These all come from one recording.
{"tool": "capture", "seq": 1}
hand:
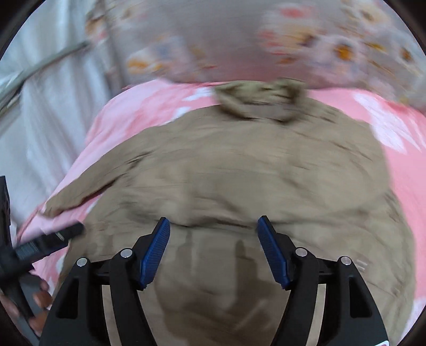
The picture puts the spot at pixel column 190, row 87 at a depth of 554 mm.
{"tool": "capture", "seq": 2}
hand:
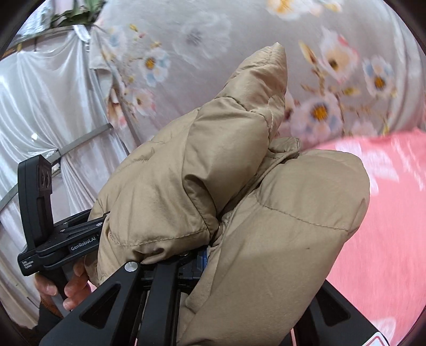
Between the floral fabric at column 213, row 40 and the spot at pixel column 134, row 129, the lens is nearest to the floral fabric at column 213, row 40.
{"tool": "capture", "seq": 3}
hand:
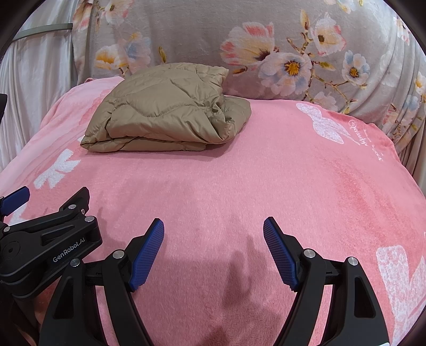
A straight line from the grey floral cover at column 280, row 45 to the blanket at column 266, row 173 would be 483 mm long.
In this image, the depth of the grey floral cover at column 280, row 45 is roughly 381 mm.
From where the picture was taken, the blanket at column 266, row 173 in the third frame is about 226 mm away.
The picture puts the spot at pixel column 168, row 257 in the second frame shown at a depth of 73 mm.
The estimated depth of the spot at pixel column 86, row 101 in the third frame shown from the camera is 385 mm.
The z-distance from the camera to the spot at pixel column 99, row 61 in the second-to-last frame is 474 mm.
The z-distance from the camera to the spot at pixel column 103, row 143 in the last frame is 232 mm.
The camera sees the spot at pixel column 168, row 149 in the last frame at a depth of 247 mm.
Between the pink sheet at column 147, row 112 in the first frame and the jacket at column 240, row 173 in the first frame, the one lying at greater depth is the pink sheet.
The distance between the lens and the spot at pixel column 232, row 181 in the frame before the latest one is 83 mm.
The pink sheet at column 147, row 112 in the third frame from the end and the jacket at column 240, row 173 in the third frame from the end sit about 411 mm from each other.
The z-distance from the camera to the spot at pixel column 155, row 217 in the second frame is 78 mm.
